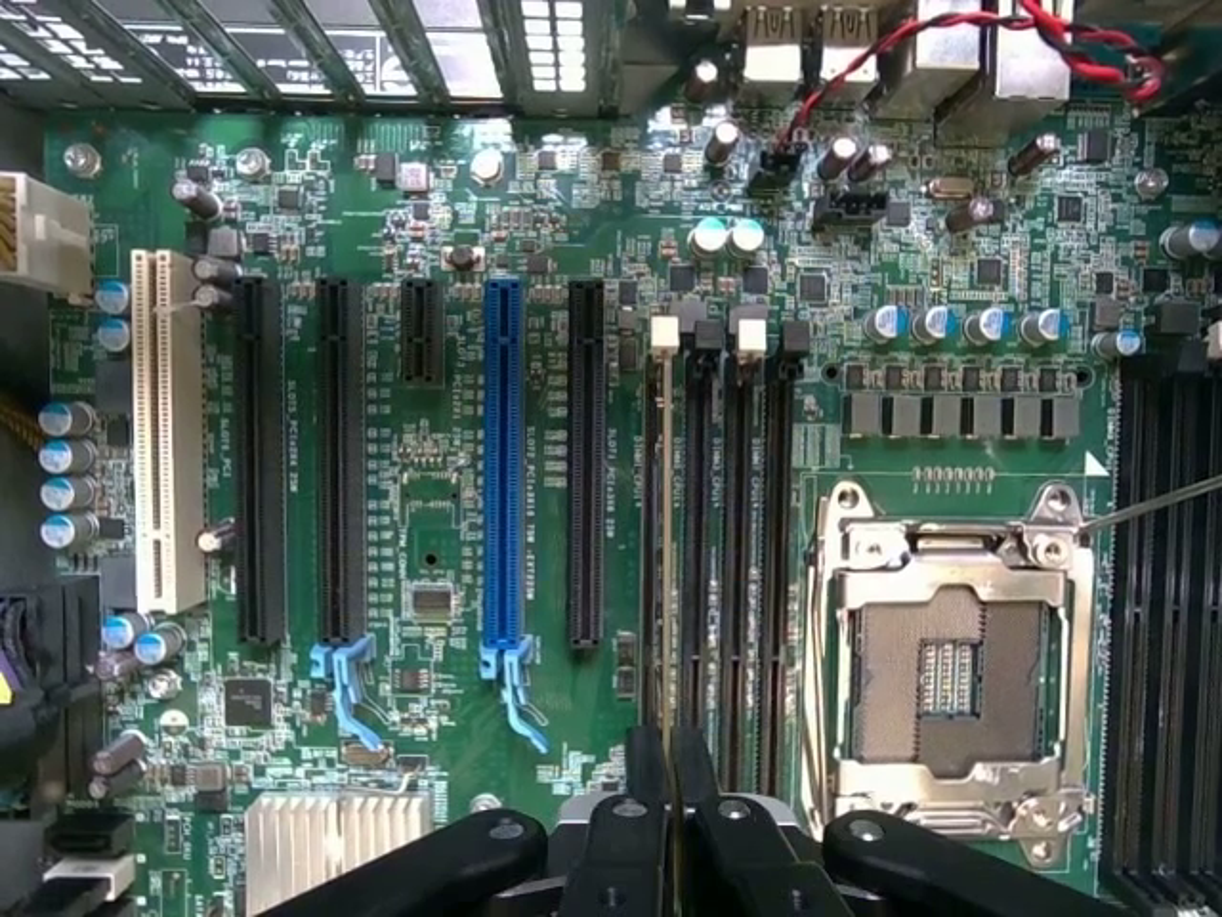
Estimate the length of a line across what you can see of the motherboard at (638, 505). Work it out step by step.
Physical size ≈ 27.4 cm
Edges: (50, 517), (1111, 497)
Size in pixels = sqrt((1111 - 50)^2 + (517 - 497)^2) = 1061 px
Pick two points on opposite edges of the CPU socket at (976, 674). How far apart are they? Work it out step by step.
Physical size ≈ 7.8 cm
Edges: (804, 674), (1089, 674)
Size in pixels = 1089 - 804 = 285 px
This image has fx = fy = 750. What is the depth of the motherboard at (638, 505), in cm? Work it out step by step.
Distance from the camera = focal length * physical size / size in pixels = 750 * 27.4 / 1061 = 19.4 cm
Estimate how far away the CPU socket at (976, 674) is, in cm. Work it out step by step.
Distance from the camera = focal length * physical size / size in pixels = 750 * 7.8 / 285 = 20.5 cm
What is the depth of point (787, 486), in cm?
19.5
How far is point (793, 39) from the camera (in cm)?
17.6
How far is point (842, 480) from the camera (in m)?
0.197
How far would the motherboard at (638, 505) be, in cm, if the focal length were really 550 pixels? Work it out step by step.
Distance from the camera = focal length * physical size / size in pixels = 550 * 27.4 / 1061 = 14.2 cm
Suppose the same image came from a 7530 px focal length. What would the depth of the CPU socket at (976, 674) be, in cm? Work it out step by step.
Distance from the camera = focal length * physical size / size in pixels = 7530 * 7.8 / 285 = 206.1 cm
